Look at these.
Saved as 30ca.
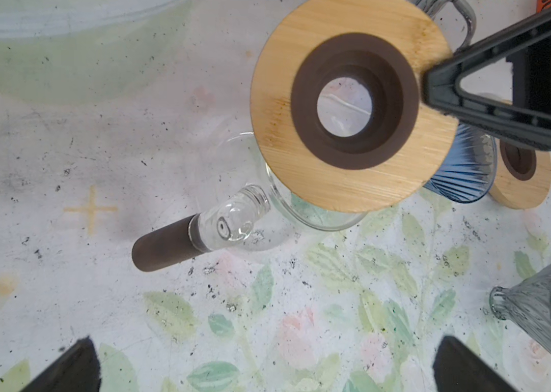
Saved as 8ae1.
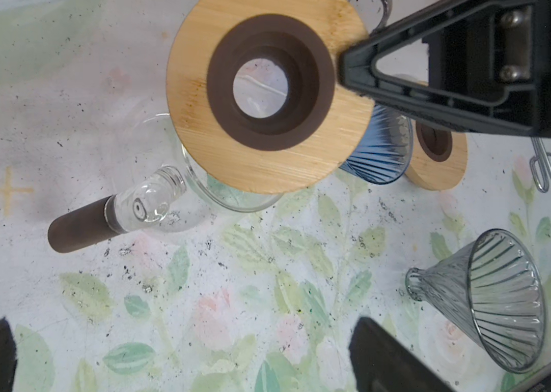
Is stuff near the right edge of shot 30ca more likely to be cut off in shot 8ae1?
no

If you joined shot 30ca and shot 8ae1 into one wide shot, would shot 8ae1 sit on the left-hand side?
no

